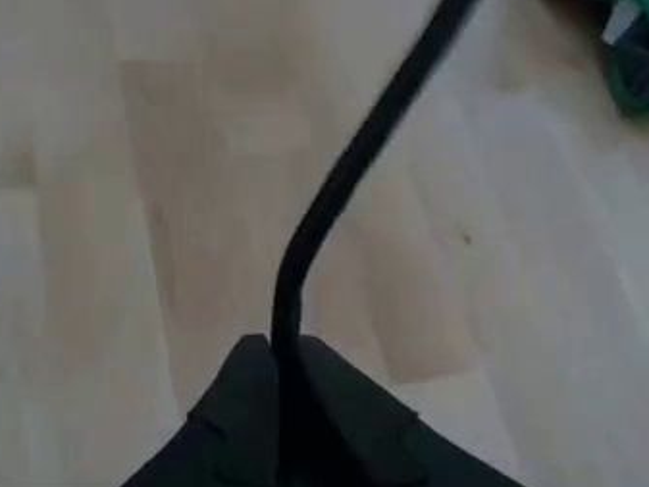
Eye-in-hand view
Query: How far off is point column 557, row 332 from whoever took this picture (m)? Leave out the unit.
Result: 0.300
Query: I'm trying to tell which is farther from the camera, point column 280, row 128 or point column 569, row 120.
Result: point column 569, row 120
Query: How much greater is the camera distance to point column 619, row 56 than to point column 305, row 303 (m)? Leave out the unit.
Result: 0.112
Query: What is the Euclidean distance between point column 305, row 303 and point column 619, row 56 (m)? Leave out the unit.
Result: 0.241
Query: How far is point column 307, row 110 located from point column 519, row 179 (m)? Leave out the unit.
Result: 0.113
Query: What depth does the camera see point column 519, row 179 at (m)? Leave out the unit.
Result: 0.336
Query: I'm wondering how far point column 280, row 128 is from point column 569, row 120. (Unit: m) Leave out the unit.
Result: 0.165
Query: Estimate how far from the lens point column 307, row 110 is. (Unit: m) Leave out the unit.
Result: 0.316
